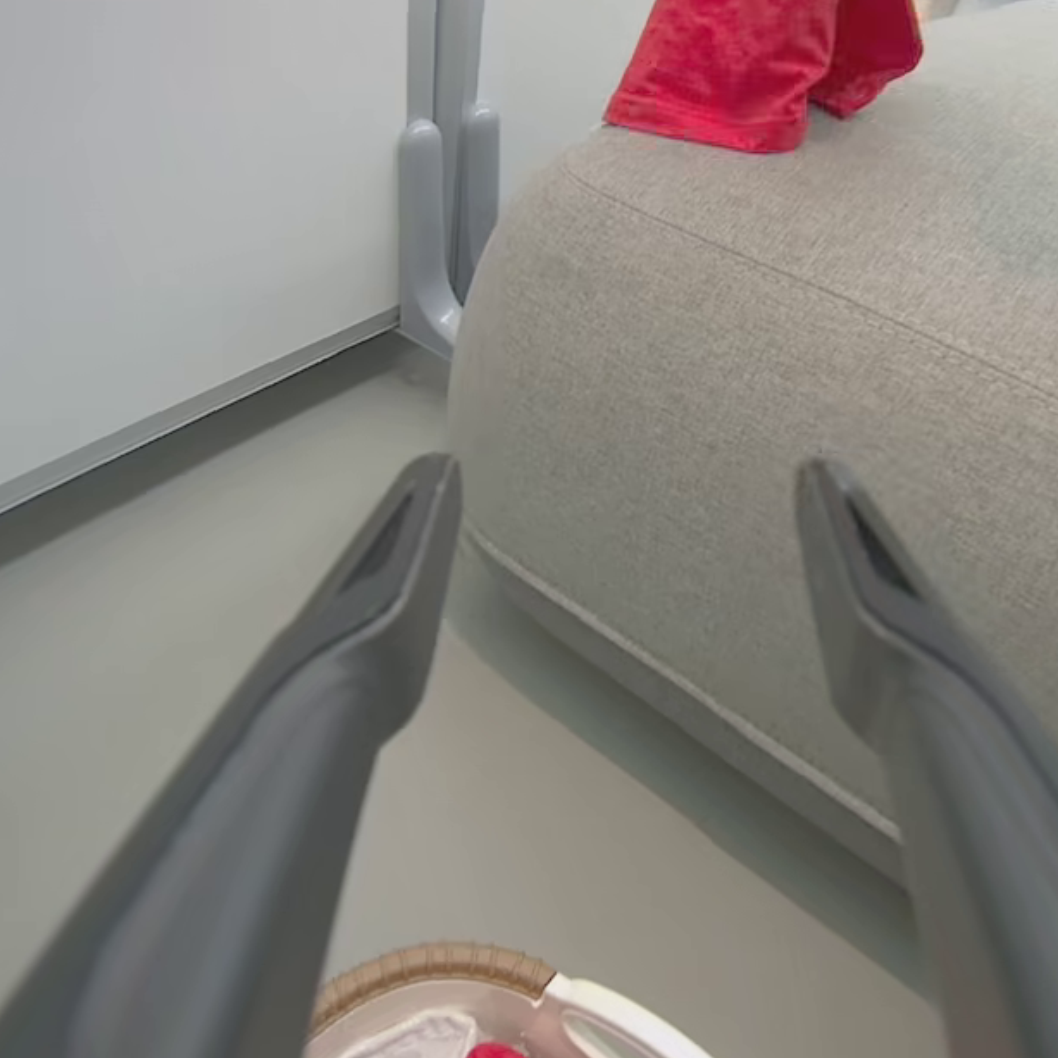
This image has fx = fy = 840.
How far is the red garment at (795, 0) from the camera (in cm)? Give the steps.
True span ≈ 11.4 cm
Opposite edges: (655, 0), (912, 0)
Span in the image = 912 - 655 = 257 px
Distance from the camera = focal length * true span / span in the image = 840 * 11.4 / 257 = 37.3 cm
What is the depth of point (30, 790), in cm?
43.9
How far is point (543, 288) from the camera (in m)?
0.391
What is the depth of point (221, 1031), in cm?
5.3
